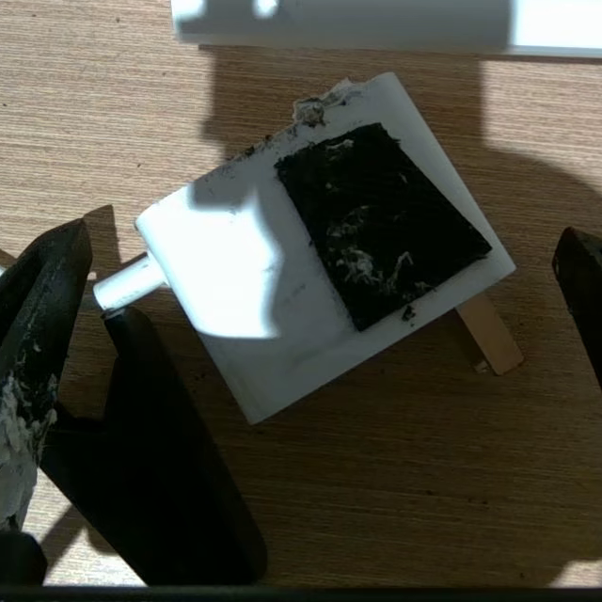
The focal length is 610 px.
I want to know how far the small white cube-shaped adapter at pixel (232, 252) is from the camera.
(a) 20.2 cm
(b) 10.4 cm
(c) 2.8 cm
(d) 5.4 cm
(b) 10.4 cm
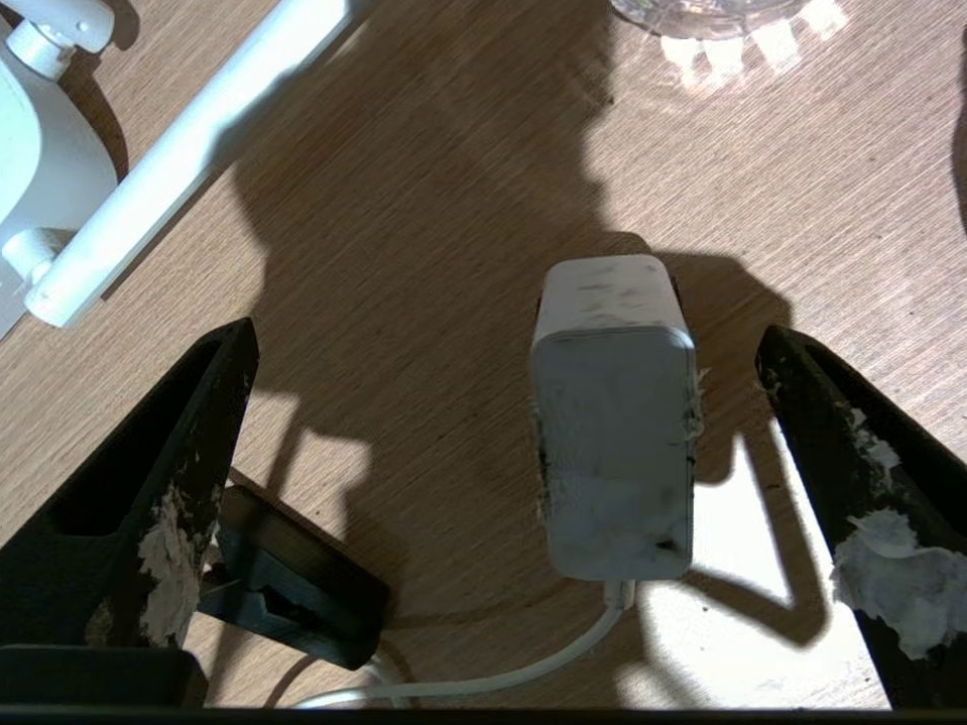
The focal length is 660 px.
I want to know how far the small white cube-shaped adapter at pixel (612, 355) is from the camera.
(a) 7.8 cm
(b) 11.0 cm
(b) 11.0 cm
